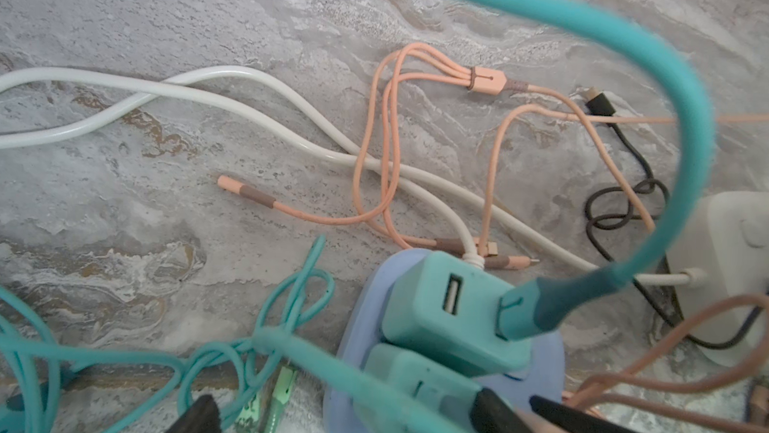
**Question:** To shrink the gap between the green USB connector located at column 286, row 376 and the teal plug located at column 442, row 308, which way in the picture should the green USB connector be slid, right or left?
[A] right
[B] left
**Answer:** [A] right

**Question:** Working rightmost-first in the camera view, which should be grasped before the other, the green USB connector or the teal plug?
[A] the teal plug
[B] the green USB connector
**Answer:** [A] the teal plug

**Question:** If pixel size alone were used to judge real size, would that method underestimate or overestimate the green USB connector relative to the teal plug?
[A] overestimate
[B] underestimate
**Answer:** [B] underestimate

